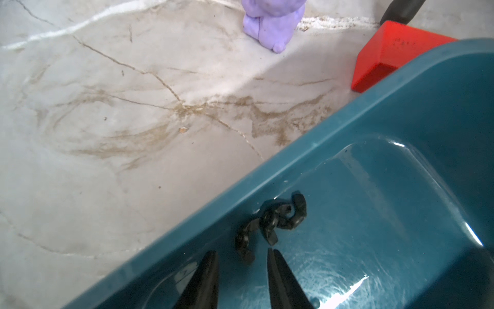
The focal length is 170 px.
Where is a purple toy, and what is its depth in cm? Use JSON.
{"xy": [273, 17], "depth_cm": 10.5}
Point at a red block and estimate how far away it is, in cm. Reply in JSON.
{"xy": [398, 42], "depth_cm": 9.8}
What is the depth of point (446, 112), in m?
0.082
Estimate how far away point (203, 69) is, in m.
0.129
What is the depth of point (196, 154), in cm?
12.0
